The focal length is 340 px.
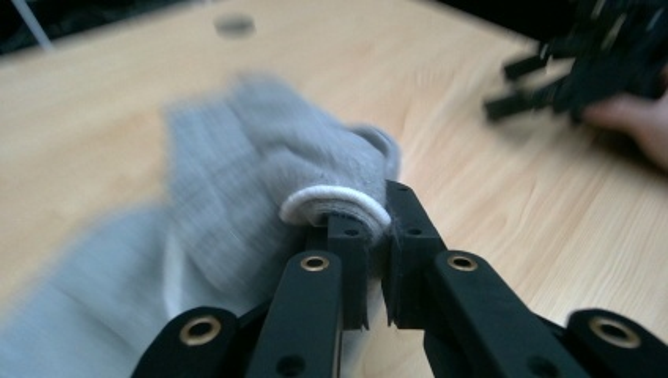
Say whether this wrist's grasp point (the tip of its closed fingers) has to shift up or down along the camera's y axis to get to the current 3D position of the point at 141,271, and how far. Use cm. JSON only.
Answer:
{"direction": "down", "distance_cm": 4.4}

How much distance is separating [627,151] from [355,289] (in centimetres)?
36.2

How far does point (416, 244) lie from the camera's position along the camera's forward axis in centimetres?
8.1

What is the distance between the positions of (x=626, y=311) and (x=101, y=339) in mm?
317

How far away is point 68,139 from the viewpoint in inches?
11.47

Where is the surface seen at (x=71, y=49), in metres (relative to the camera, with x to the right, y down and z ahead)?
(-0.295, -0.157, 0.381)

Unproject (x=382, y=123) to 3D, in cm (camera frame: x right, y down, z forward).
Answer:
(4.5, -6.2, 32.4)

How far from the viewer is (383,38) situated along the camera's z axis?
1.416 feet

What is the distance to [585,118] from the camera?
0.980ft

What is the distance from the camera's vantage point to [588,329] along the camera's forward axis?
0.06m

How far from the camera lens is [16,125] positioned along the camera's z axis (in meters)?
0.30

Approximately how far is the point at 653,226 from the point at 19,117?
1.767 ft

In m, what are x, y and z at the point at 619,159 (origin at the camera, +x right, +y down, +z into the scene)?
(0.259, -0.027, 0.308)

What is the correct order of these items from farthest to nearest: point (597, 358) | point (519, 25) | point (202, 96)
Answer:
point (519, 25) > point (202, 96) > point (597, 358)

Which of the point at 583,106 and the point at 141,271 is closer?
the point at 141,271

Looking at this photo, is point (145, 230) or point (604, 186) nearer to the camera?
point (145, 230)

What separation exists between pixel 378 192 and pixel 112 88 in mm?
346

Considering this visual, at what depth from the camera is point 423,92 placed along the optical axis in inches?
14.21

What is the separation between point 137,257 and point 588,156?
1.231 ft

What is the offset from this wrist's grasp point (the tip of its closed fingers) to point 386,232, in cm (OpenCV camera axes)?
(0.5, 0.4, -2.1)

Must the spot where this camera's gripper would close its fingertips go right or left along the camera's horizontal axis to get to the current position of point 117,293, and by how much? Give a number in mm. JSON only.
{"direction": "left", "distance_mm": 139}

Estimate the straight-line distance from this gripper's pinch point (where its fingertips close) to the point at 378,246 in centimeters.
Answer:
2.2

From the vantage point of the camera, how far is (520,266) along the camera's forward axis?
233mm

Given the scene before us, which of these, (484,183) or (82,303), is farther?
(484,183)

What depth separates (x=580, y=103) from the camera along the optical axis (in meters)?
0.28

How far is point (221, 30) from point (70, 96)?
186 mm

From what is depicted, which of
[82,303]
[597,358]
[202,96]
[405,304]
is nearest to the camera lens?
[597,358]
